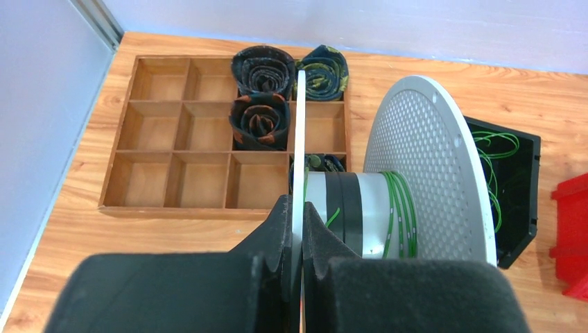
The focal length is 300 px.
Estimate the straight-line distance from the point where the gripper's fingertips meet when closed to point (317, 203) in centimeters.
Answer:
1.2

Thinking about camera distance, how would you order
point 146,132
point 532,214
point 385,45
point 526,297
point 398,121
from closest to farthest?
point 398,121 → point 532,214 → point 526,297 → point 146,132 → point 385,45

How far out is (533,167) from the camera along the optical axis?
0.388 metres

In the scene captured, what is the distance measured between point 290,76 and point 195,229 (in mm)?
267

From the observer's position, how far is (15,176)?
43.2cm

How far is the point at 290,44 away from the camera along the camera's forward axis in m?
0.561

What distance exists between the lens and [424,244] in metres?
0.140

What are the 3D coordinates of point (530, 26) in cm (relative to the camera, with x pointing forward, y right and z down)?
(46.1, 36.1, -22.3)

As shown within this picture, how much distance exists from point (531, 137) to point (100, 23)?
28.61 inches

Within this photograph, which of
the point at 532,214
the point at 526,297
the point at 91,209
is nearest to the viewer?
the point at 532,214

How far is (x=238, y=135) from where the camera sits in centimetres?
41.4

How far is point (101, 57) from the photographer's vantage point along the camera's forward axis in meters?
0.562

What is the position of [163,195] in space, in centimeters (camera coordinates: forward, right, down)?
(41.0, -18.6, 3.6)

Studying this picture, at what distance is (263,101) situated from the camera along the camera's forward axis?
44.1 cm

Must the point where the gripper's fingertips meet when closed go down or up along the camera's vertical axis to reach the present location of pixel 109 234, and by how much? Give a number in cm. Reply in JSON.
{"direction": "down", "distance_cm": 7.7}

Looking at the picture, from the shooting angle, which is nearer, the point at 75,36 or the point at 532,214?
the point at 532,214

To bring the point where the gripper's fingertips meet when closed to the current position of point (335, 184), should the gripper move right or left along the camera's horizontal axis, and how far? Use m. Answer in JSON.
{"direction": "right", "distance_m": 0.021}

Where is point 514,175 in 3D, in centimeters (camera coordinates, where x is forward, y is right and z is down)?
(42.0, 30.5, 0.8)

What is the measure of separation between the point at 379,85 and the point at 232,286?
53.9 cm

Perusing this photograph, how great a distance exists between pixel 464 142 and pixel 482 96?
1.625 feet

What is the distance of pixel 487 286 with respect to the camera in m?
0.032

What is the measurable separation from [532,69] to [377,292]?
0.683m

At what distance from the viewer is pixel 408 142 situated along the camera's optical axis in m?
0.165

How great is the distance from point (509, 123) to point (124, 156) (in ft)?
2.030

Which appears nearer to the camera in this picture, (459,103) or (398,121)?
(398,121)

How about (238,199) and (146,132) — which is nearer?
(238,199)

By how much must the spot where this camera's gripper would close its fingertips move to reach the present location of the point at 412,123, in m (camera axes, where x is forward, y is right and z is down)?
(0.011, 0.062, -0.043)
